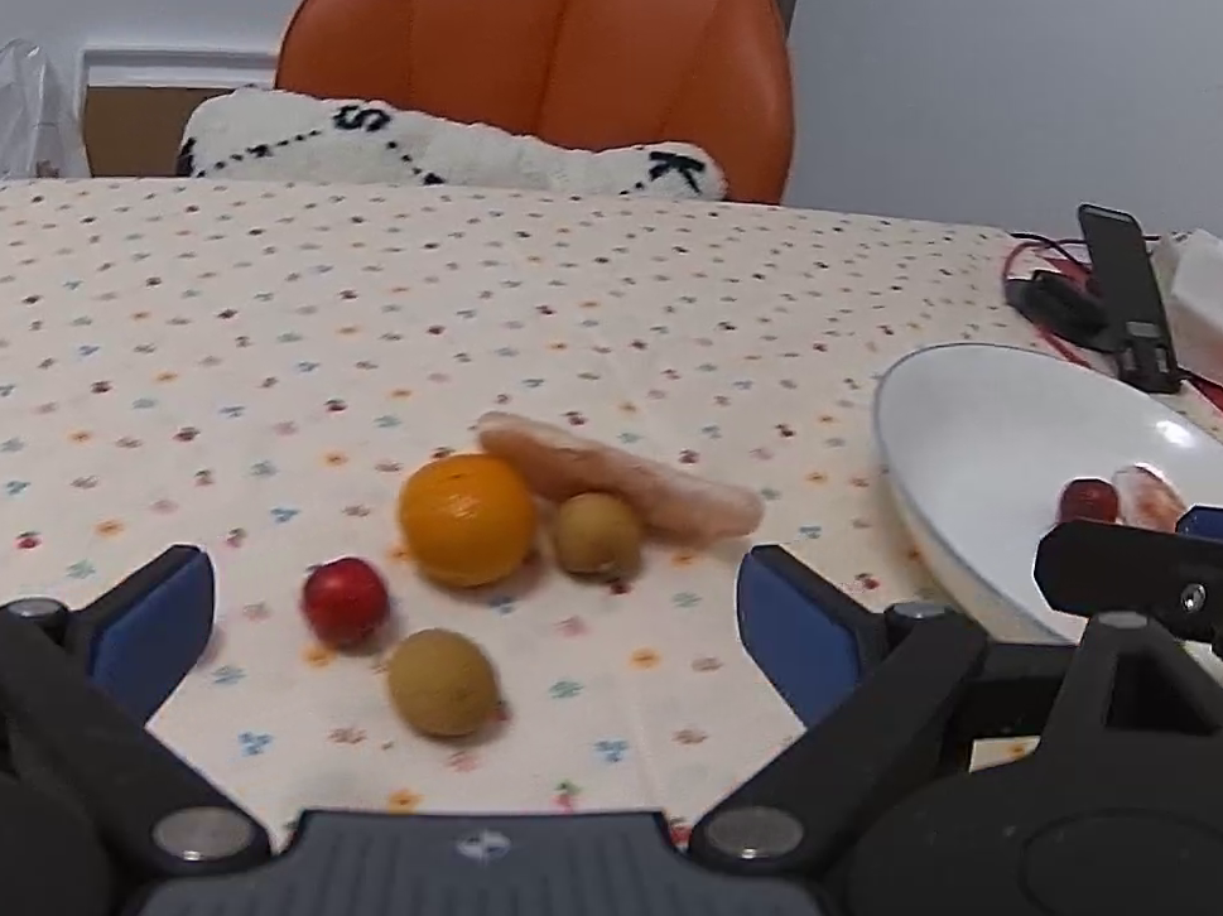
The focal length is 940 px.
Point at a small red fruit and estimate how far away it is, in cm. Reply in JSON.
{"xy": [346, 599], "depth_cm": 23.3}
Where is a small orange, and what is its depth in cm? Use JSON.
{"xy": [465, 509], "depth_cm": 25.5}
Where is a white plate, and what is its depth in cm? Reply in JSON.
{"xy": [983, 435], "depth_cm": 34.9}
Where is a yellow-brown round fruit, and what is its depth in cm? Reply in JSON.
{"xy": [443, 680], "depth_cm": 21.3}
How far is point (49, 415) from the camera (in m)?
0.31
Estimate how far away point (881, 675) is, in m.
0.08
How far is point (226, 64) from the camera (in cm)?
164.2
